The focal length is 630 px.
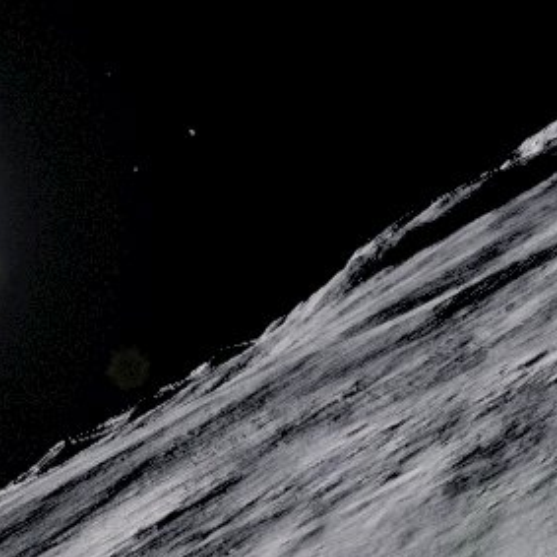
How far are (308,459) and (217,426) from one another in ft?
82.9

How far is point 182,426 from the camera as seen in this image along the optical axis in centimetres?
6174

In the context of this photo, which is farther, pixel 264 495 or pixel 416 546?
pixel 264 495

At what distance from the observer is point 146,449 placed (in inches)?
2302

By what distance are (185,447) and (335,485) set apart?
30226 millimetres

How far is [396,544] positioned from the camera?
14.0m

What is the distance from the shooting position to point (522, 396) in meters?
20.9

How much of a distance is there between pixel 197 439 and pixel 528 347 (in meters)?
30.5

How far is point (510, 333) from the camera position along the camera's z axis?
30.8 m

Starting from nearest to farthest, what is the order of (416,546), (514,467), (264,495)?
1. (416,546)
2. (514,467)
3. (264,495)

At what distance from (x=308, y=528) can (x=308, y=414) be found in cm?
1967

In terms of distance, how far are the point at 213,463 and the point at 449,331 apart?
1679 cm

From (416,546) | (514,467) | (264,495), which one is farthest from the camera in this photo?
(264,495)

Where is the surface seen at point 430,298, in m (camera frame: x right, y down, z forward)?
(17.47, 3.22, 77.38)

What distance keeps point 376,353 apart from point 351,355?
4.56m

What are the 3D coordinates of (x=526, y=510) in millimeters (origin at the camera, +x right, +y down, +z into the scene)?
(5012, 4800, 12656)

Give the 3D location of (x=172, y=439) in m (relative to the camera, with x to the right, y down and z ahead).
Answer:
(-10.01, 15.33, 56.51)

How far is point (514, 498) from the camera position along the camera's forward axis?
44.3 feet

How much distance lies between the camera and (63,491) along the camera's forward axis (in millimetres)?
59287

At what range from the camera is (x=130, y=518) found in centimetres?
3500

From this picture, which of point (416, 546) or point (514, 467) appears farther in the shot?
point (514, 467)

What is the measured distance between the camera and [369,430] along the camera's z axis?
2703 centimetres
